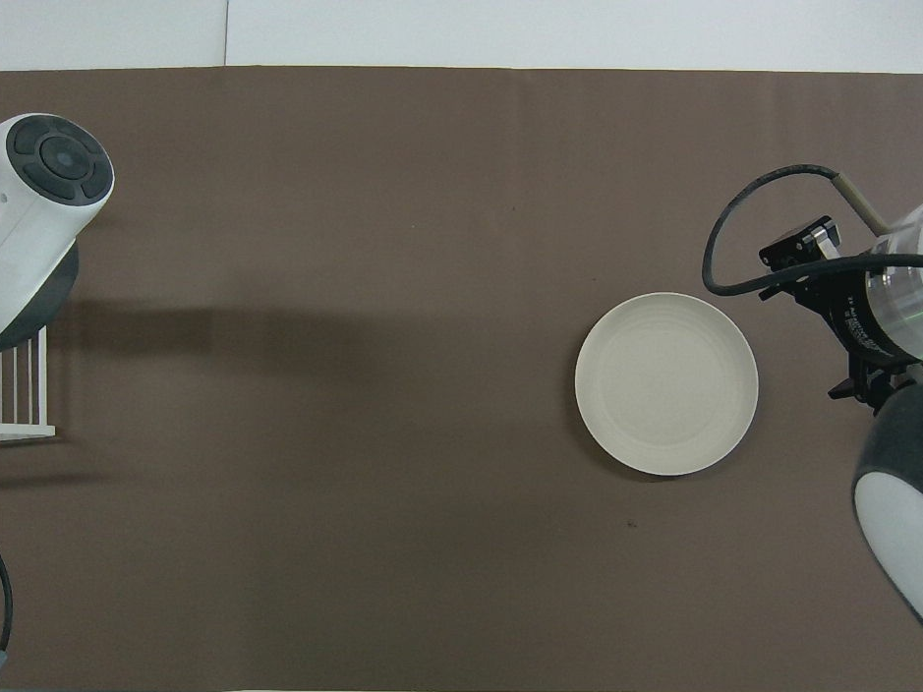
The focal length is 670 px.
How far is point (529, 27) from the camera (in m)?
0.92
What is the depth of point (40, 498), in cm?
83.8
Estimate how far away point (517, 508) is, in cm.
83.9
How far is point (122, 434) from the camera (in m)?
0.84
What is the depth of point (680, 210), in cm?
87.9
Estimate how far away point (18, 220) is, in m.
0.46
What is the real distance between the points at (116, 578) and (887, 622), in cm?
93.7
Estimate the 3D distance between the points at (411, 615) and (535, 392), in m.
0.31
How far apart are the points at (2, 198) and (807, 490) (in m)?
0.86
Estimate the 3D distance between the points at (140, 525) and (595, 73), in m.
0.82
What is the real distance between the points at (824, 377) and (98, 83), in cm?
102.6
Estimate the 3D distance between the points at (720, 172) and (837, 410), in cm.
34.1
